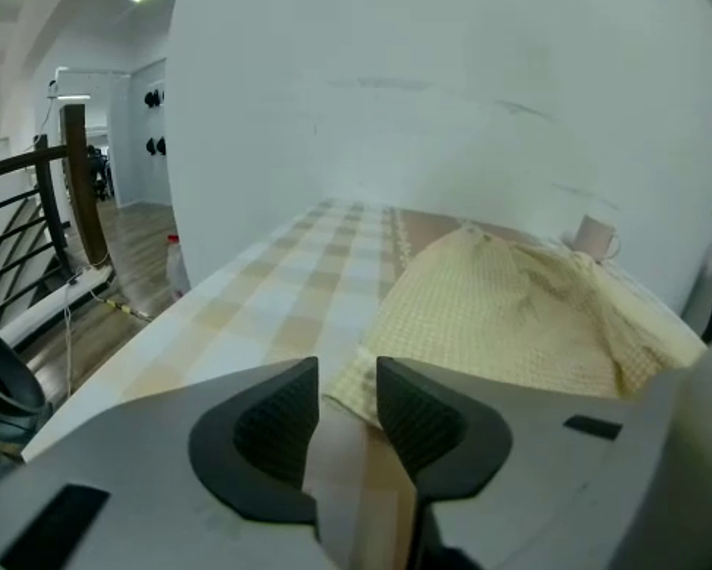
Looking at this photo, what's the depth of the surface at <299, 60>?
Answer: about 34.1 cm
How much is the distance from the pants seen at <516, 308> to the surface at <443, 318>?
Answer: about 9.0 cm
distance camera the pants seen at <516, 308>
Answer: about 20.0 cm
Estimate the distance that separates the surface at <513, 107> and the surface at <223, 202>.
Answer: about 80.0 cm
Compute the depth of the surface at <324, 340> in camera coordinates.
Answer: about 15.6 cm
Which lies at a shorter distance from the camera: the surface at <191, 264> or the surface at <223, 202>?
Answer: the surface at <223, 202>
